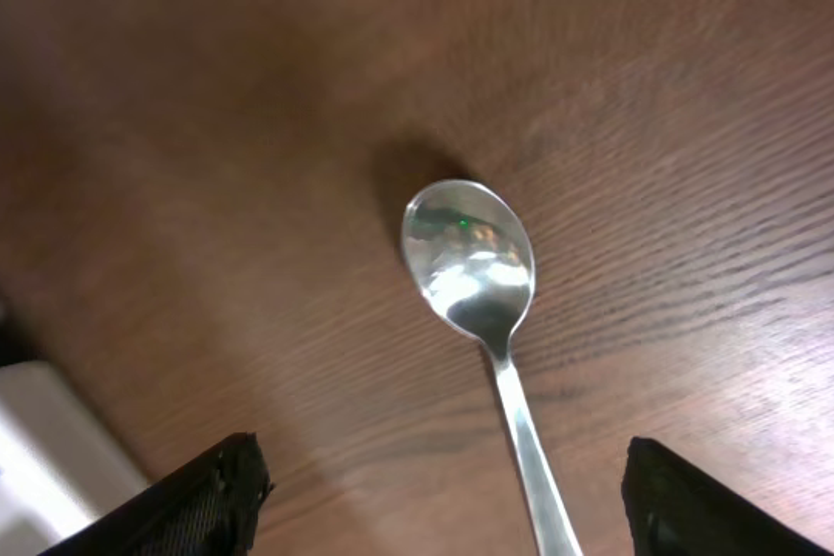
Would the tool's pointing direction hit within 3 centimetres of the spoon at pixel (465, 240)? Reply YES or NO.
YES
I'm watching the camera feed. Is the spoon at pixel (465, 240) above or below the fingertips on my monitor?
above
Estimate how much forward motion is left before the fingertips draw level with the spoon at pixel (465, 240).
around 9.0 centimetres
